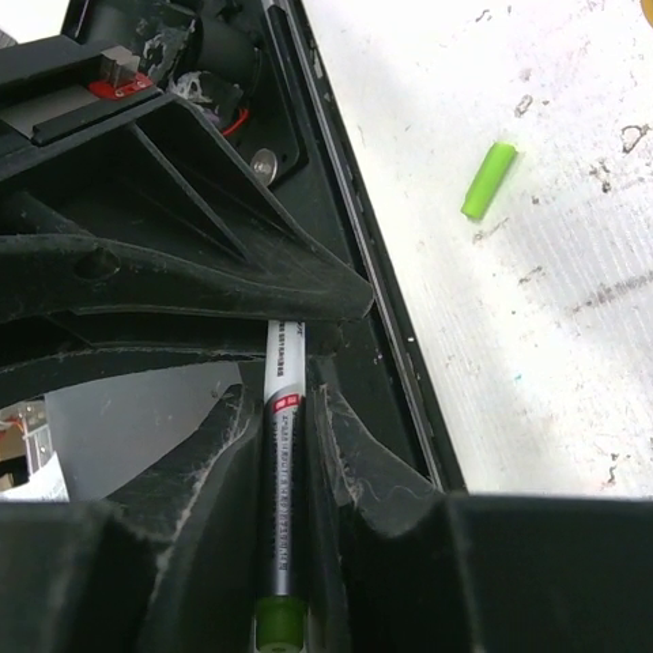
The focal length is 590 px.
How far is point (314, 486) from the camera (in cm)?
10.0
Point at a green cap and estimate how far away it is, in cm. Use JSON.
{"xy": [280, 611], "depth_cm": 9.6}
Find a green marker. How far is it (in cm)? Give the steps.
Pixel: (501, 155)
Edge pixels: (468, 216), (506, 144)
Apparent span = sqrt((506 - 468)^2 + (216 - 144)^2) = 81 px
Physical span ≈ 4.2 cm
Distance = focal length * physical span / apparent span = 590 * 4.2 / 81 = 30.6 cm
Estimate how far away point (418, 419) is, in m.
0.36
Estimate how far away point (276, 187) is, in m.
0.44
